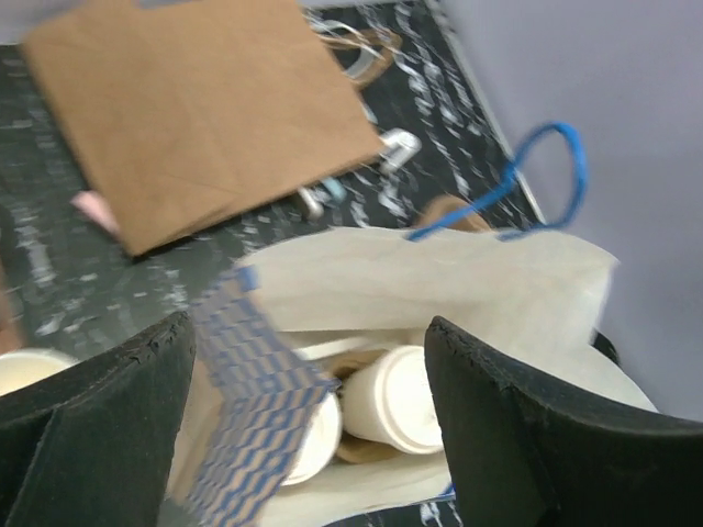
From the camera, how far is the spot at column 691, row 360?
Looks like 66.6cm.
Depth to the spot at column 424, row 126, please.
I'd say 67.5cm.
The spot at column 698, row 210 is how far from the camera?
Close to 60.7cm.
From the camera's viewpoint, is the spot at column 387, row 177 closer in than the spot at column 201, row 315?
no
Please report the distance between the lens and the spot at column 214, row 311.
It's about 27.6cm away.
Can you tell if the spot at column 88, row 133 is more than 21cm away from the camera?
yes
